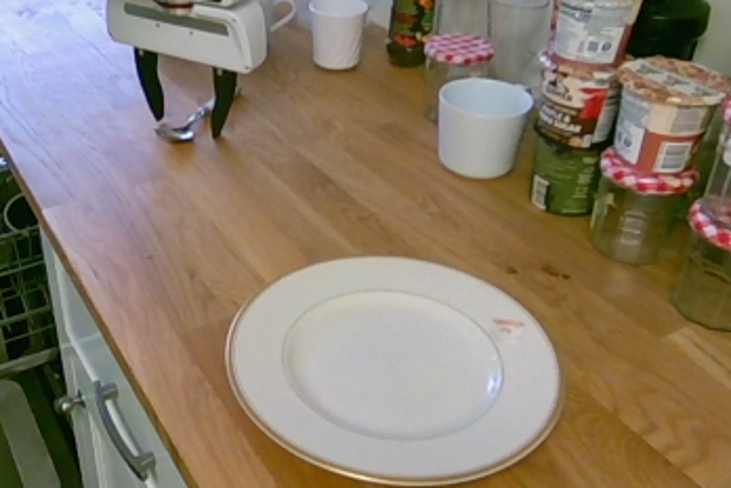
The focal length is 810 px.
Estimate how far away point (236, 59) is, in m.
0.885
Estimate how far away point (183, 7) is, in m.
0.876
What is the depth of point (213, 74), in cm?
92.2
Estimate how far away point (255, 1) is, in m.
0.874
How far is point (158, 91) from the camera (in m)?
0.984
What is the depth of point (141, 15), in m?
0.925
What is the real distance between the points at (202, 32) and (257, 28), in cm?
6.3
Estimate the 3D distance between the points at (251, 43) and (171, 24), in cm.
10.4
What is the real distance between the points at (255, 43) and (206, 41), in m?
0.058
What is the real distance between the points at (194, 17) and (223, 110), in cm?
11.4
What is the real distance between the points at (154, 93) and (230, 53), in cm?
14.2
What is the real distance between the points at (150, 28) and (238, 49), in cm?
12.0
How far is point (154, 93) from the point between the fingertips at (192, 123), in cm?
5.8
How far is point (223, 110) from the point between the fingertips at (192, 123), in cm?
6.4
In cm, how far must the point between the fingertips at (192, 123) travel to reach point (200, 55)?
11.0
